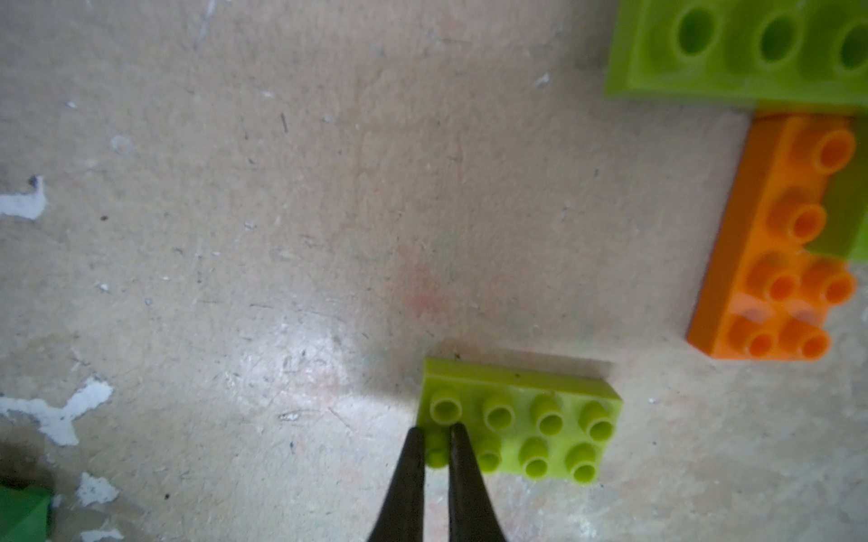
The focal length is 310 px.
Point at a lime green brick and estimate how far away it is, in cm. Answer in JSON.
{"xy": [531, 422], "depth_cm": 9.5}
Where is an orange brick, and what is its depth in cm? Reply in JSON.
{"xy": [776, 263], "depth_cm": 8.3}
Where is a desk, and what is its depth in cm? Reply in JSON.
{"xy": [281, 234], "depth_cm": 8.6}
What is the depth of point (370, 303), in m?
0.093
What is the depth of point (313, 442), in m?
0.107
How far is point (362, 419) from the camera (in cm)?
10.5
